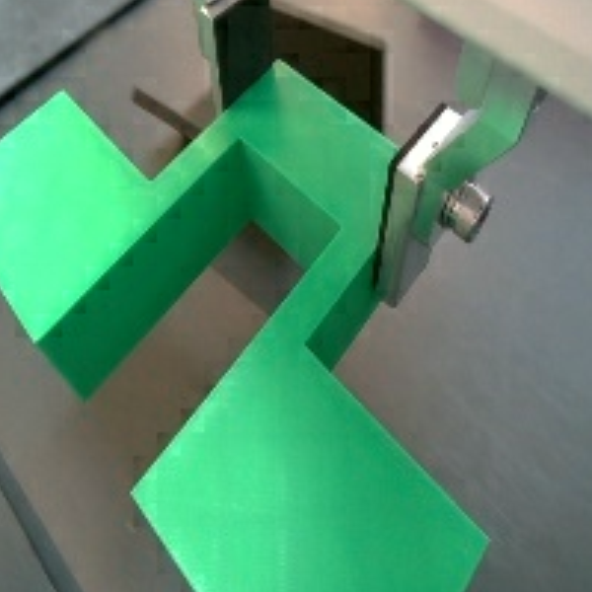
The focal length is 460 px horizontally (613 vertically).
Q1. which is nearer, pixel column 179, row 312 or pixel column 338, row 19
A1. pixel column 179, row 312

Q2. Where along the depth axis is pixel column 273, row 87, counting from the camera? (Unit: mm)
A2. 167

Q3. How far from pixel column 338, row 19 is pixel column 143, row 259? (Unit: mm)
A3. 266

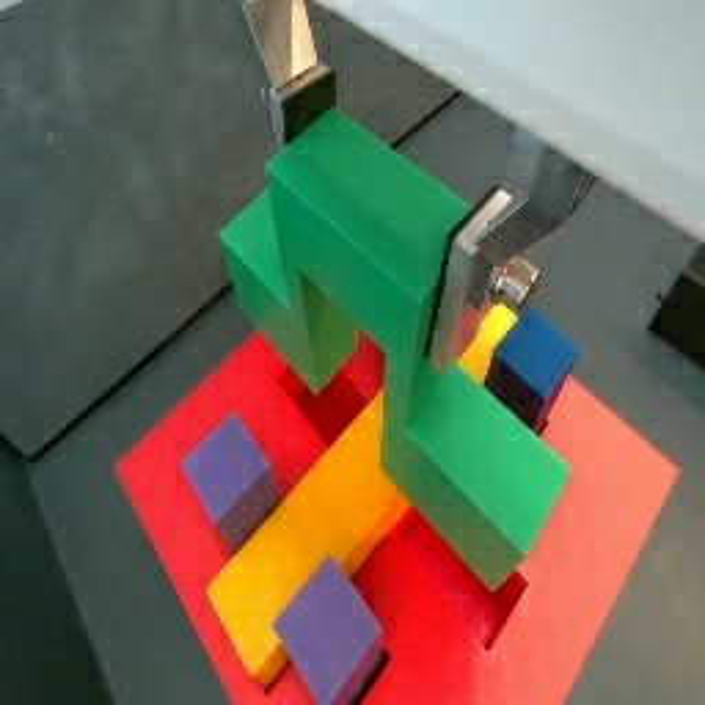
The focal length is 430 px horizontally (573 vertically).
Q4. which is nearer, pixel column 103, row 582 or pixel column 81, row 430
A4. pixel column 103, row 582

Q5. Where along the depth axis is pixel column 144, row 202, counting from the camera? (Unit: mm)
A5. 349

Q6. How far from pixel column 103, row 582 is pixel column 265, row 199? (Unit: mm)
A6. 217

